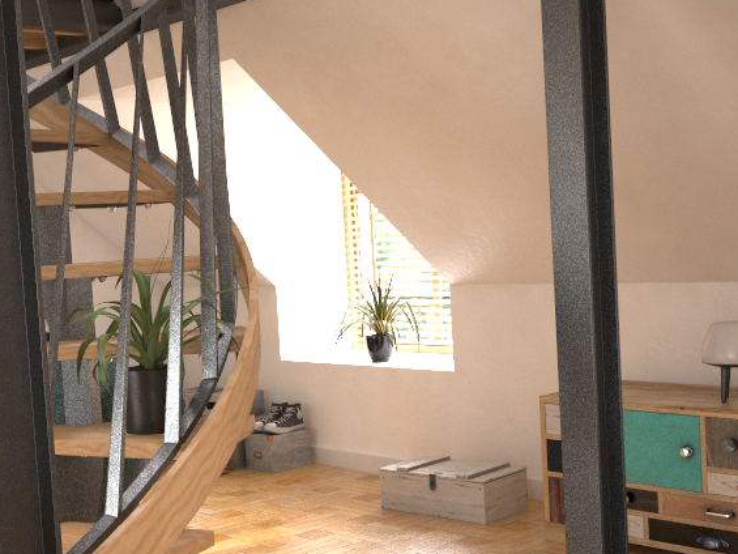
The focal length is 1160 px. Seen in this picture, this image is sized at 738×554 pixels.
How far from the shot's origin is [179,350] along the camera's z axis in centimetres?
284

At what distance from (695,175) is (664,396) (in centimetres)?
94

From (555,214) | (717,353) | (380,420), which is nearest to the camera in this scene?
(555,214)

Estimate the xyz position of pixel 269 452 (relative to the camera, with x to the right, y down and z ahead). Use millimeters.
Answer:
(-586, 1036, 6775)

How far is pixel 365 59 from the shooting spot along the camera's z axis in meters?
4.76

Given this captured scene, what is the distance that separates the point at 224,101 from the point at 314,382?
1759 millimetres

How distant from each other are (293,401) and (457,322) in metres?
1.50

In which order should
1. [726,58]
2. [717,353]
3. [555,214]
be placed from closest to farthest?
1. [555,214]
2. [726,58]
3. [717,353]

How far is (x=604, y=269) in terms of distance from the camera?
11.7 feet

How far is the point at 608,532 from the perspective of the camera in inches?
141

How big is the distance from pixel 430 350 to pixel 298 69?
101 inches

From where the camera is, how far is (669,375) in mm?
5238

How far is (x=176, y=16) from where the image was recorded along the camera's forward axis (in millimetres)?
4948

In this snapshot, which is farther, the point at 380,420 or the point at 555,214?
the point at 380,420

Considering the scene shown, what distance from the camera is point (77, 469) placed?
3135 millimetres

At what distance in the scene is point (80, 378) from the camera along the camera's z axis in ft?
10.7

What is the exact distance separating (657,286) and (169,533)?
3160 mm

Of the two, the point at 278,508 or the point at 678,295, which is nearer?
the point at 678,295

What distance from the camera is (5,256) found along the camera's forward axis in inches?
87.6

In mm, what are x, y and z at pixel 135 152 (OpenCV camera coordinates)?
(-551, -294, 2716)

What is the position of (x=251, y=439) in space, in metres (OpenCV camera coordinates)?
(-0.71, 0.98, 6.89)

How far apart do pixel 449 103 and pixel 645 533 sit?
191 cm

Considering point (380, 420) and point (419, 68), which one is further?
point (380, 420)
